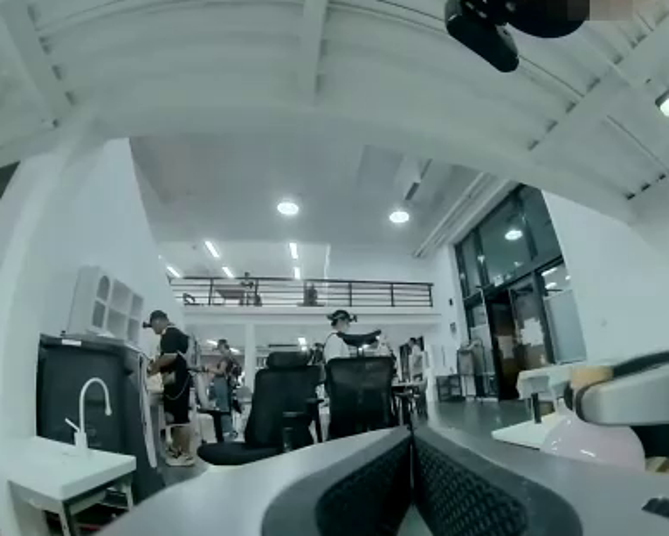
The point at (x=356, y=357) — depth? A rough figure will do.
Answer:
79 inches
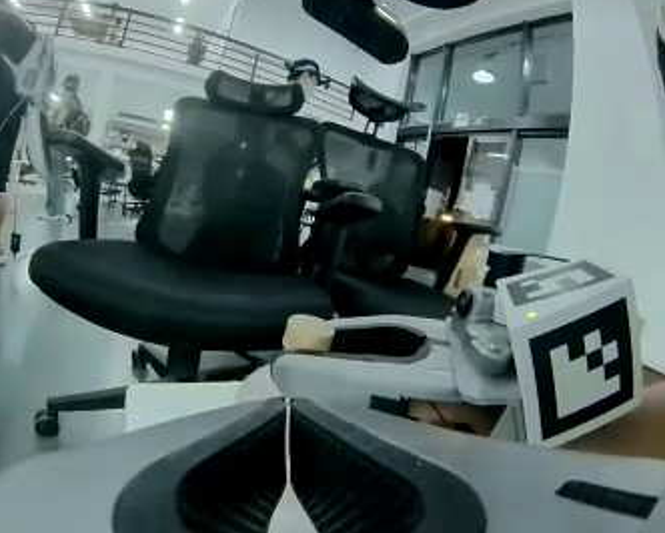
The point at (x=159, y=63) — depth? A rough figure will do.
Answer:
159 inches
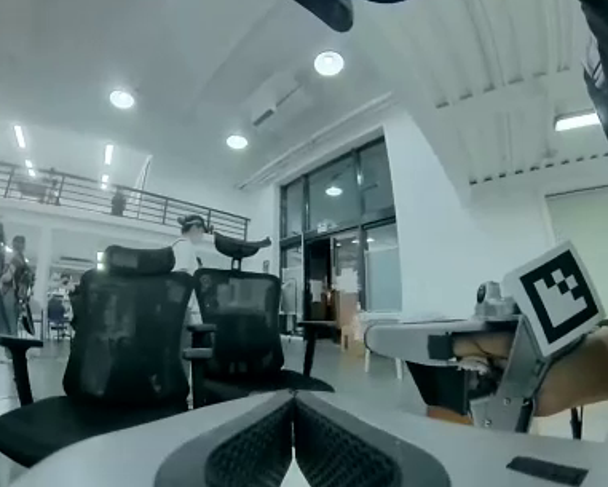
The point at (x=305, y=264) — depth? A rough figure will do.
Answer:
243 inches
